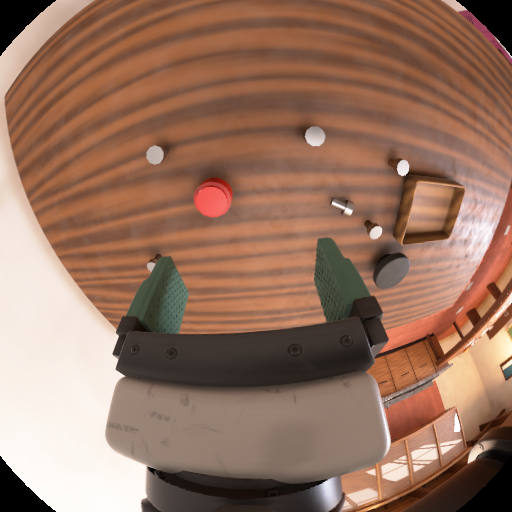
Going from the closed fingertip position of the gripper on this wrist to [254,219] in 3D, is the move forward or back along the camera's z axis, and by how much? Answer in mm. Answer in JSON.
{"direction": "forward", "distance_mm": 173}

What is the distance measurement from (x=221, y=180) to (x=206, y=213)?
50mm

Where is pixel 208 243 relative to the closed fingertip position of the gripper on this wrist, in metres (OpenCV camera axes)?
(-0.075, -0.030, 0.199)

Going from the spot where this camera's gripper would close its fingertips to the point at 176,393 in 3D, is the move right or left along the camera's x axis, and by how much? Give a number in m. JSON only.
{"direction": "left", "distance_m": 0.018}

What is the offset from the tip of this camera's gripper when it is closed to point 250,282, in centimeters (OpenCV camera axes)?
(-0.4, 4.4, 25.9)

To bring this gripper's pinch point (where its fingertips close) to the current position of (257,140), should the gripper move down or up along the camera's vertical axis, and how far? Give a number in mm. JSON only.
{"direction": "up", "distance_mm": 162}

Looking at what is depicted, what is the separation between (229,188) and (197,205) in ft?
0.161

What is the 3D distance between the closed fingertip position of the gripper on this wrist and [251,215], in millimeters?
183

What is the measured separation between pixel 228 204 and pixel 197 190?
4.6 cm

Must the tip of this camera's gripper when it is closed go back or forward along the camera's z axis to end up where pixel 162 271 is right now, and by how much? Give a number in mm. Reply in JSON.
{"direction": "back", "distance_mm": 21}

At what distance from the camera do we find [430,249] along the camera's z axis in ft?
1.137

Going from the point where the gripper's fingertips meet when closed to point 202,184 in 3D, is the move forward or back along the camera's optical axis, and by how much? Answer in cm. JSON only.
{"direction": "forward", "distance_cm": 10.6}

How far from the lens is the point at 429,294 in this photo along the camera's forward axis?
46.3 centimetres

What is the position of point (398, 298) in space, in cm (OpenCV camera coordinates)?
(41.4, 12.4, 45.5)

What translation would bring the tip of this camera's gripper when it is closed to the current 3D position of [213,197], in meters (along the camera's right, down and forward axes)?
(-0.048, -0.085, 0.112)

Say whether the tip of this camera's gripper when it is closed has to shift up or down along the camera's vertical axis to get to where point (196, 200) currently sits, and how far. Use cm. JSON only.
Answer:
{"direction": "up", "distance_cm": 8.3}

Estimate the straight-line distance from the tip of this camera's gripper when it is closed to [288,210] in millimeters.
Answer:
191

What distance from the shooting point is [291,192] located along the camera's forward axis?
0.276 metres

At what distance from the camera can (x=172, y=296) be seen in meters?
0.116

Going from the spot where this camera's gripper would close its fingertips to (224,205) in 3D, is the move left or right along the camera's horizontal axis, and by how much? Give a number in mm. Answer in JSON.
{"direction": "left", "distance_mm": 35}
